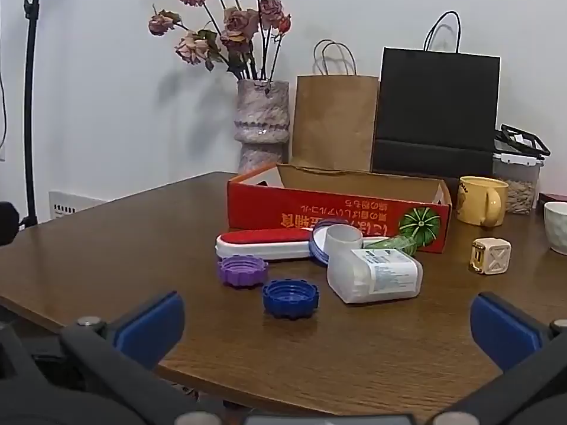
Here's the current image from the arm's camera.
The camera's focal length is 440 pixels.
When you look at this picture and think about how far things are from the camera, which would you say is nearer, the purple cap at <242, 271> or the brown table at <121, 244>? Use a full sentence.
Between the purple cap at <242, 271> and the brown table at <121, 244>, the lens is nearest to the purple cap.
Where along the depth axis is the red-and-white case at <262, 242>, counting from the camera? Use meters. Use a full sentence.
The red-and-white case at <262, 242> appears at a camera distance of 0.528 m.
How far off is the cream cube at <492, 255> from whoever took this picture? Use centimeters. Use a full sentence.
The z-distance from the camera to the cream cube at <492, 255> is 52.9 cm.
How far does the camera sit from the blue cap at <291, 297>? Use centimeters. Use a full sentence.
The blue cap at <291, 297> has a depth from the camera of 40.7 cm.
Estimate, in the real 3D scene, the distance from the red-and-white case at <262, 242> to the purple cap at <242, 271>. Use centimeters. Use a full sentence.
The distance of the red-and-white case at <262, 242> from the purple cap at <242, 271> is about 7.5 cm.
